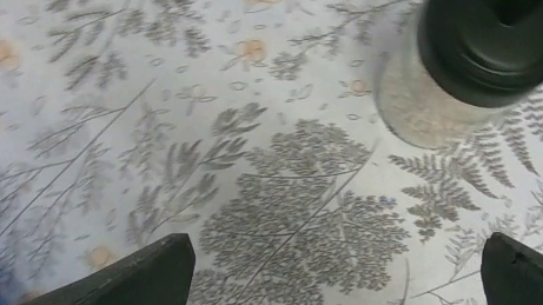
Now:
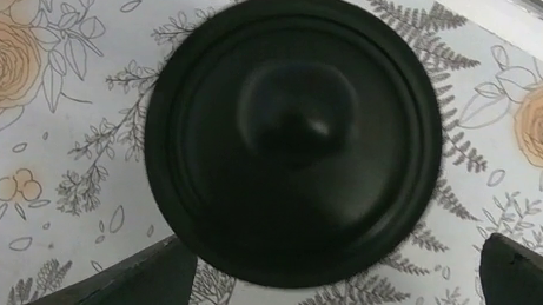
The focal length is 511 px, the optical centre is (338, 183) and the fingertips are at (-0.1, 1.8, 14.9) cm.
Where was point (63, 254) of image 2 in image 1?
[263, 101]
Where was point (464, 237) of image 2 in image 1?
[527, 183]
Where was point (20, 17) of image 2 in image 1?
out of view
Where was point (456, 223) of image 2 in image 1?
[524, 172]
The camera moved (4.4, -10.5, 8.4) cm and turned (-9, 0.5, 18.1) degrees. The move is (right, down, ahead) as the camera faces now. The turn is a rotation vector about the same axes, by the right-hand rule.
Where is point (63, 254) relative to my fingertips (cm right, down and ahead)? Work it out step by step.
Same point in image 1: (263, 101)
Lens distortion: small
Without the rotation = (263, 101) rotated by (9, -0.5, -18.1) degrees = (220, 47)
Parallax in y = 47 - 254 = -207 px
Pixels from centre = 47 - 183 = -136 px
Depth = (focal length · move down - pixels from centre · move ahead) / parallax = (511 · (-10.5) - (-136) · 8.4) / (-207) = (-5365.5 - (-1142.4)) / (-207) = -4223.1 / (-207) = 20.4 cm
Right of the camera = (x - centre x) · depth / focal length = (63 - 338) · 20.4 / 511 = -11.0 cm
Down from the camera = (y - centre y) · depth / focal length = (254 - 183) · 20.4 / 511 = 2.8 cm
From the fingertips = (right, down, depth) - fingertips = (-11.0, 2.8, 20.4) - (-0.1, 1.8, 14.9) = (-10.9, 1.0, 5.5) cm
Between the fingers? no
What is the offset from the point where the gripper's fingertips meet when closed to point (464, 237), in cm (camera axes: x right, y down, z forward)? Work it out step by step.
Same point in image 1: (527, 183)
Lens distortion: small
Without the rotation = (527, 183) rotated by (9, -0.5, -18.1) degrees = (504, 44)
Parallax in y = 44 - 237 = -193 px
Pixels from centre = 44 - 183 = -139 px
Depth = (focal length · move down - pixels from centre · move ahead) / parallax = (511 · (-10.5) - (-139) · 8.4) / (-193) = (-5365.5 - (-1167.6)) / (-193) = -4197.9 / (-193) = 21.8 cm
Right of the camera = (x - centre x) · depth / focal length = (464 - 338) · 21.8 / 511 = 5.4 cm
Down from the camera = (y - centre y) · depth / focal length = (237 - 183) · 21.8 / 511 = 2.3 cm
From the fingertips = (right, down, depth) - fingertips = (5.4, 2.3, 21.8) - (-0.1, 1.8, 14.9) = (5.5, 0.5, 6.9) cm
Between the fingers? no
